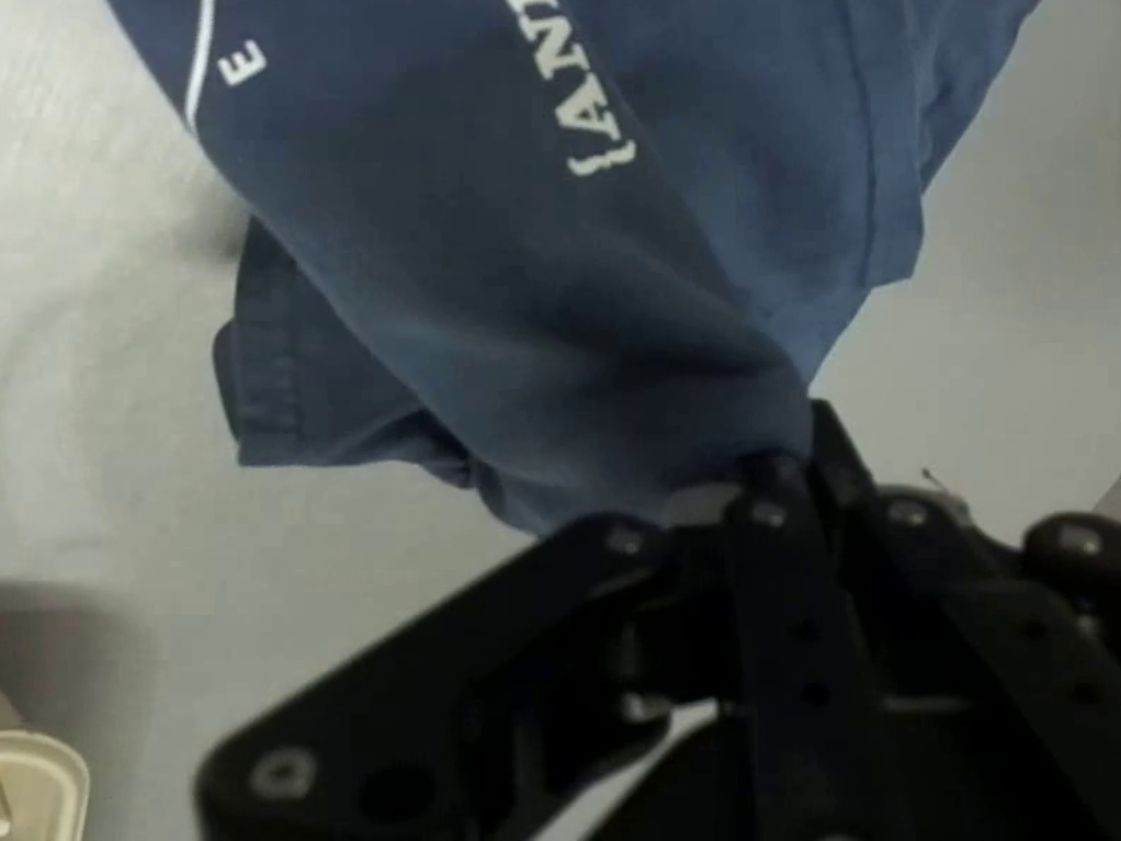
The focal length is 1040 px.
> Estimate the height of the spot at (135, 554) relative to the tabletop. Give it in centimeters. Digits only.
0
